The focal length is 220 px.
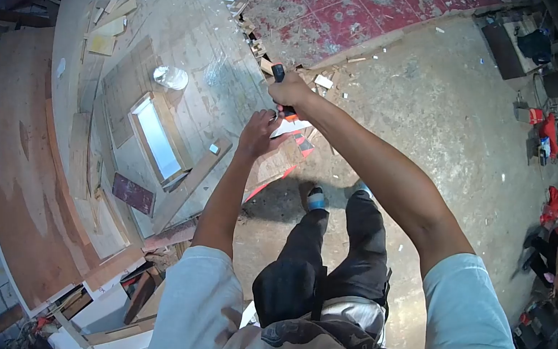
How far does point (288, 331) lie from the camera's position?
25.3 centimetres

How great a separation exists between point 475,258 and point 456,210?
1.499 meters

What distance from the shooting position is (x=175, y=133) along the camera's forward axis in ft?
1.930

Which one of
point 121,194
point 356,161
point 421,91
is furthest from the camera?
point 421,91

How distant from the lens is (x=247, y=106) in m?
0.588

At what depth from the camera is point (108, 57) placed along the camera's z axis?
2.036 ft

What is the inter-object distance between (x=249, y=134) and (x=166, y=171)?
1.011 ft

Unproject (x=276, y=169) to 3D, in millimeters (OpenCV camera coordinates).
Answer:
(-8, -14, 613)

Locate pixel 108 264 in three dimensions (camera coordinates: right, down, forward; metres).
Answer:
(-1.252, 0.655, 1.161)

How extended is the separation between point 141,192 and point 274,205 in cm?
88.5

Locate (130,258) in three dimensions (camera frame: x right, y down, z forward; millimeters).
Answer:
(-1178, 664, 1366)

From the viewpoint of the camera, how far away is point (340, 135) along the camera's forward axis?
0.296m

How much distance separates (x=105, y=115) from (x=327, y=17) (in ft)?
3.962

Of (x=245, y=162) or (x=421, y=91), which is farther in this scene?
(x=421, y=91)

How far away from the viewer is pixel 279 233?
1.429 meters

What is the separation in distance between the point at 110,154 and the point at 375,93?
4.498 feet

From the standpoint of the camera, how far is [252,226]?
144.8cm

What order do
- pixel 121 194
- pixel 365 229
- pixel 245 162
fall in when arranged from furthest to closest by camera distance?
pixel 365 229
pixel 121 194
pixel 245 162

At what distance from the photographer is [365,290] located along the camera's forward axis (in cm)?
53.9

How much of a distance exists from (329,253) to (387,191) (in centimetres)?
125.6

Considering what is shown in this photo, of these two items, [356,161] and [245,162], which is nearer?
[356,161]

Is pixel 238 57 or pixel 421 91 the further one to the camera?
pixel 421 91

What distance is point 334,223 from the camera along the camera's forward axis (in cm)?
136.5
